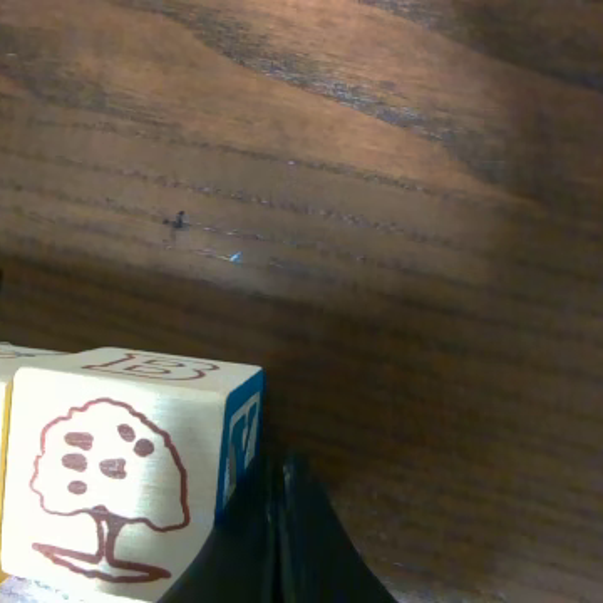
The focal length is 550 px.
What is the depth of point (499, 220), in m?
0.092
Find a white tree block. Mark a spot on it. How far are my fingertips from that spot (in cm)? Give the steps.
Where the fingertips would meet: at (263, 498), depth ~ 9.5 cm
White tree block: at (138, 421), depth ~ 7.1 cm
Forward = object depth - fingertip depth = 7.1 - 9.5 = -2.4 cm
Right of the fingertips ~ -1.6 cm
Down from the fingertips ~ -1.9 cm
Distance = sqrt(forward**2 + right**2 + down**2) = sqrt((-2.4)**2 + (-1.6)**2 + (-1.9)**2) = 3.5 cm
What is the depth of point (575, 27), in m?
0.090
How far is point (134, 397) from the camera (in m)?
0.071
